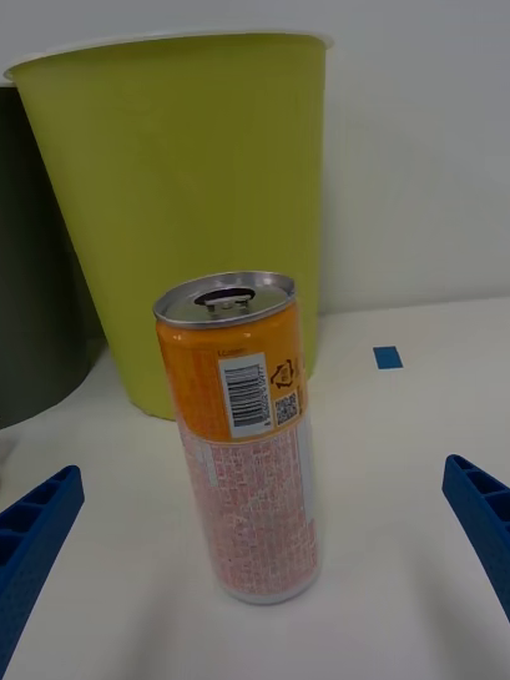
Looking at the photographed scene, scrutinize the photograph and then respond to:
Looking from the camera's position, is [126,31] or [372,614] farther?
[126,31]

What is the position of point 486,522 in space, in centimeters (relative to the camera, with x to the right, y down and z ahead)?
(5.6, 4.4, 11.7)

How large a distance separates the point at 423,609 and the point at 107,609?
135 millimetres

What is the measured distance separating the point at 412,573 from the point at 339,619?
3.9 centimetres

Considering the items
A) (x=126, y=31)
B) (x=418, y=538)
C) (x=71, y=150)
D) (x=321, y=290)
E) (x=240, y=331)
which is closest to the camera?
(x=240, y=331)

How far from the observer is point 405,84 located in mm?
396

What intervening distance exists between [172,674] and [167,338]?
0.131 meters

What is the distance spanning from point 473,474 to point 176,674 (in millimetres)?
138

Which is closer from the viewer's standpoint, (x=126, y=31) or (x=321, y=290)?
(x=126, y=31)

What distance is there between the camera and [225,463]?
0.568 ft

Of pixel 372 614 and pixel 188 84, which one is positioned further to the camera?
pixel 188 84

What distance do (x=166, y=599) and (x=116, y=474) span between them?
10.1cm

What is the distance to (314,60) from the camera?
0.272 m

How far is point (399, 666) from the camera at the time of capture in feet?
0.585

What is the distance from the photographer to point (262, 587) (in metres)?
0.200

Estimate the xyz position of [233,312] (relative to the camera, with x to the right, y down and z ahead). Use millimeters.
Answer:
(-7, -9, 158)

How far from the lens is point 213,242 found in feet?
0.921

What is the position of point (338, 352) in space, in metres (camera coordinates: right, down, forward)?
(0.070, 0.010, 0.412)

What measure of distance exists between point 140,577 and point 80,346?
0.238 meters

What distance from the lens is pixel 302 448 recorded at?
0.182 meters

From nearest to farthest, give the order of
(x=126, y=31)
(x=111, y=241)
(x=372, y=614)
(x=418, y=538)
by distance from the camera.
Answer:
(x=372, y=614) → (x=418, y=538) → (x=111, y=241) → (x=126, y=31)

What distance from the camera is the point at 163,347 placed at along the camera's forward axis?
6.52 inches

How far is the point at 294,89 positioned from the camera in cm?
26.5
